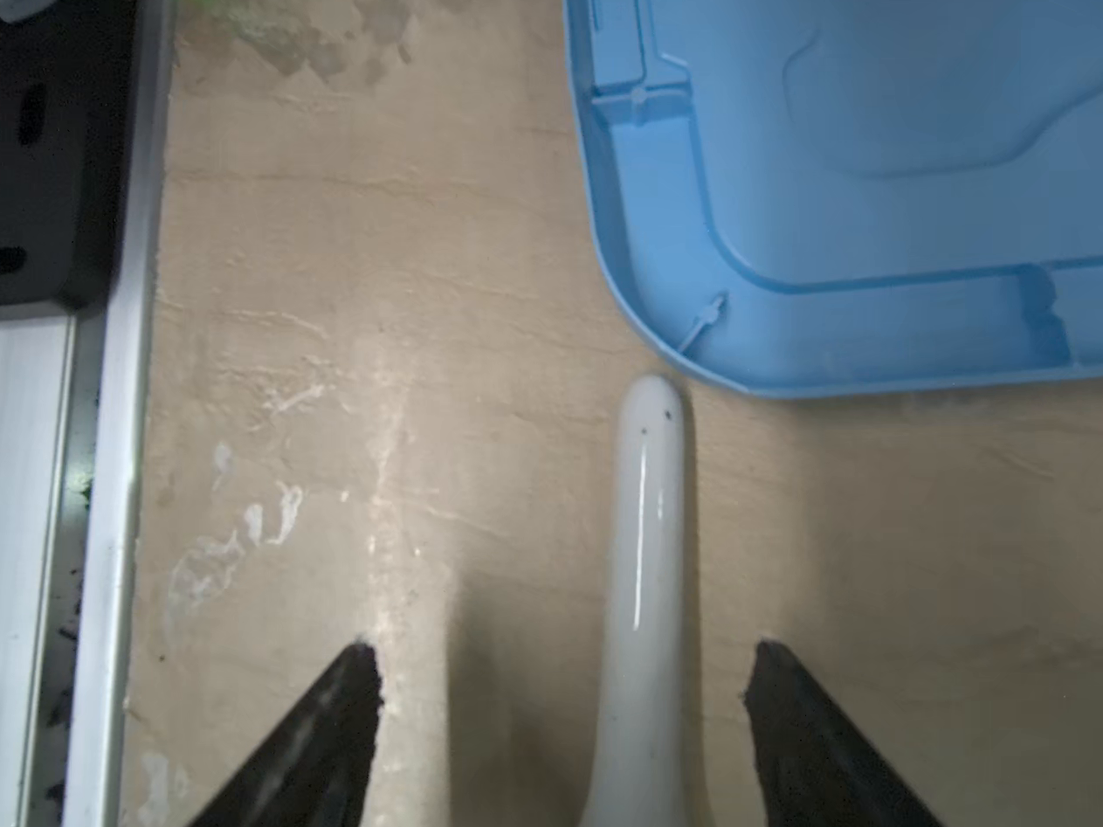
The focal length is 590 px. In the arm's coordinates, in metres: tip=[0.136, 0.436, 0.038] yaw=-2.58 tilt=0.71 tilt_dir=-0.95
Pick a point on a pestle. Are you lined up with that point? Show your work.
Pestle: pixel (646, 542)
Going straight down, the gripper lands at: (564, 652)
Offset right in the picture: about 0.016 m
Offset up in the picture: about 0.021 m
Picture right, in the arm's axes = (cos(yaw), sin(yaw)) = (cos(-2.58), sin(-2.58)) = (-0.846, -0.533)
Picture up, in the arm's axes = (-sin(yaw), cos(yaw)) = (0.533, -0.846)
Move = offset right * picture right + offset up * picture up = 0.016 * (-0.846, -0.533) + 0.021 * (0.533, -0.846) = (-0.002, -0.026) m
Target = tip + move = (0.136, 0.436) + (-0.002, -0.026) = (0.134, 0.410) m
Length of the move = sqrt((-0.002)^2 + (-0.026)^2) = 0.026 m
Lined up (within 0.02 m)? 0.026 >= 0.02, so no
